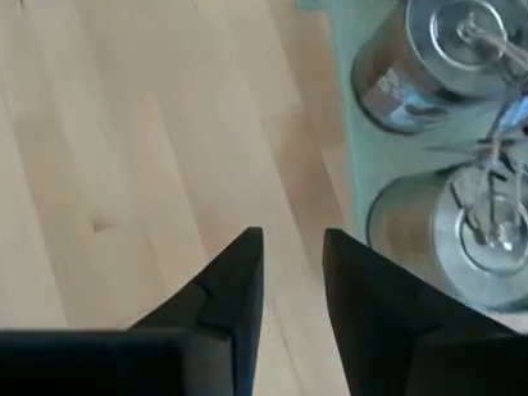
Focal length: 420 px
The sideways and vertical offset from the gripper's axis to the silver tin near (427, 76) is 2.9 in right and 1.2 in up.
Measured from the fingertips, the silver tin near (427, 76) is 5.5 in away.
